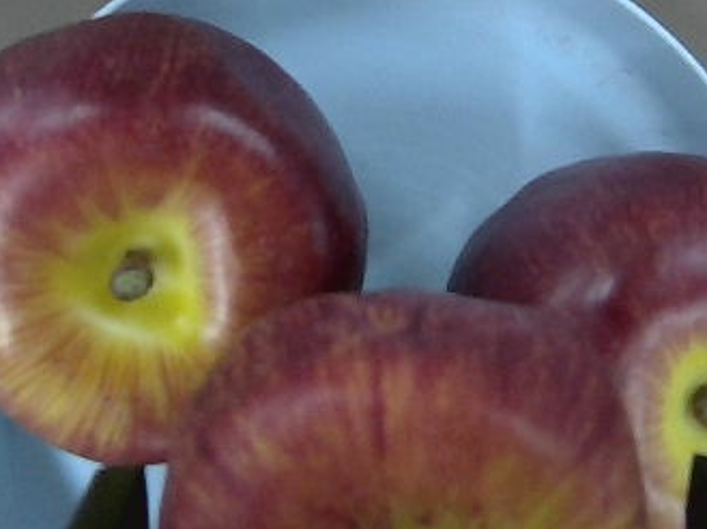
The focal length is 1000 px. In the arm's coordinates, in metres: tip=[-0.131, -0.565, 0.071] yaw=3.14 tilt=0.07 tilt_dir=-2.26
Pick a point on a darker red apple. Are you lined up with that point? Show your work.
Darker red apple: pixel (132, 188)
Spot straight below the gripper: (380, 375)
Offset right in the picture ≈ -0.043 m
Offset up in the picture ≈ 0.052 m
Picture right, in the arm's axes = (cos(yaw), sin(yaw)) = (cos(3.14), sin(3.14)) = (-1.000, 0.002)
Picture up, in the arm's axes = (-sin(yaw), cos(yaw)) = (-0.002, -1.000)
Move = offset right * picture right + offset up * picture up = -0.043 * (-1.000, 0.002) + 0.052 * (-0.002, -1.000) = (0.043, -0.052) m
Target = tip + move = (-0.131, -0.565) + (0.043, -0.052) = (-0.088, -0.617) m
Distance to move = sqrt(0.043^2 + (-0.052)^2) = 0.067 m
Lined up (within 0.02 m)? 0.067 >= 0.02, so no
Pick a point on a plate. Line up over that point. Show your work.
Plate: pixel (471, 65)
Spot straight below the gripper: (380, 375)
Offset right in the picture ≈ 0.021 m
Offset up in the picture ≈ 0.070 m
Picture right, in the arm's axes = (cos(yaw), sin(yaw)) = (cos(3.14), sin(3.14)) = (-1.000, 0.002)
Picture up, in the arm's axes = (-sin(yaw), cos(yaw)) = (-0.002, -1.000)
Move = offset right * picture right + offset up * picture up = 0.021 * (-1.000, 0.002) + 0.070 * (-0.002, -1.000) = (-0.021, -0.070) m
Target = tip + move = (-0.131, -0.565) + (-0.021, -0.070) = (-0.152, -0.635) m
Distance to move = sqrt((-0.021)^2 + (-0.070)^2) = 0.073 m
Lined up already (within 0.02 m)? 0.073 >= 0.02, so no
